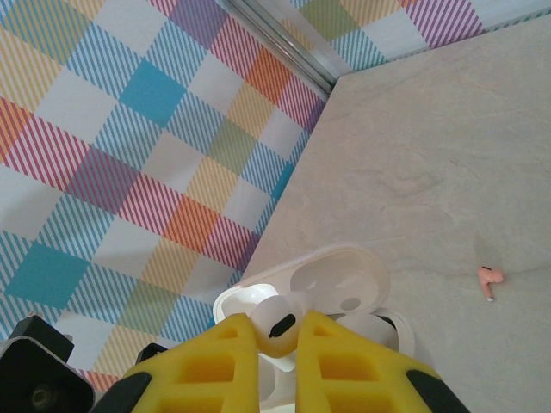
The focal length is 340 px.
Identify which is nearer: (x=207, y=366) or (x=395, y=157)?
(x=207, y=366)

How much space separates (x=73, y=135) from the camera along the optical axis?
53.3 centimetres

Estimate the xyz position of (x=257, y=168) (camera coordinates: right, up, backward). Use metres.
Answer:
(-0.029, 0.084, -0.719)

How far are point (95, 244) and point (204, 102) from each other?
32.1 centimetres

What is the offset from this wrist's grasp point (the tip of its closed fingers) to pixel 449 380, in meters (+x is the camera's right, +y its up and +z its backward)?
(0.166, -0.127, -0.221)

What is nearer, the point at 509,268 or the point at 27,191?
the point at 509,268

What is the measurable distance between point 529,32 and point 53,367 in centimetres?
58.8

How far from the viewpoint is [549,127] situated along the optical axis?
1.152 ft

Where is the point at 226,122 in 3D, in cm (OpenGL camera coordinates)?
(-8.8, 16.9, -67.1)

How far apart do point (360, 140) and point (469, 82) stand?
0.18m

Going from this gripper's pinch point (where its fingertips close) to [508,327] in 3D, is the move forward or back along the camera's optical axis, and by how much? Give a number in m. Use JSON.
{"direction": "forward", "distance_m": 0.206}

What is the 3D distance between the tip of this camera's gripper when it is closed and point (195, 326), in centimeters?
63.9

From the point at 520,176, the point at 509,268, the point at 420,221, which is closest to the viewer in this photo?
the point at 509,268

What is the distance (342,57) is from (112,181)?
19.80 inches

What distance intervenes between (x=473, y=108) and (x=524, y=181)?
5.25 inches

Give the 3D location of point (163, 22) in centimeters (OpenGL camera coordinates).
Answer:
(-19.0, 32.4, -58.8)

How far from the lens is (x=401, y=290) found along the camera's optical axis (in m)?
0.39

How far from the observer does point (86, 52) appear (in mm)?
531

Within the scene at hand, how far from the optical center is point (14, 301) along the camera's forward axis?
20.20 inches

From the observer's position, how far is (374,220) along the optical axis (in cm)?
47.2

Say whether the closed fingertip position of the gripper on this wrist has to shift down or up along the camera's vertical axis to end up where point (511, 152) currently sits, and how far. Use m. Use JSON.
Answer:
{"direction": "up", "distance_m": 0.096}

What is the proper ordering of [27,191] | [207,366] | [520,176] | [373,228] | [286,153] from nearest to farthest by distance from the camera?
[207,366] → [520,176] → [373,228] → [27,191] → [286,153]

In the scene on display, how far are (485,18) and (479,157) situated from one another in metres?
0.23

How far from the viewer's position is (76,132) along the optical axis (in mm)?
535

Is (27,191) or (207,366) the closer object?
(207,366)

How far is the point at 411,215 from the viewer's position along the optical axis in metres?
0.43

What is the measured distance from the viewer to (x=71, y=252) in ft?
1.80
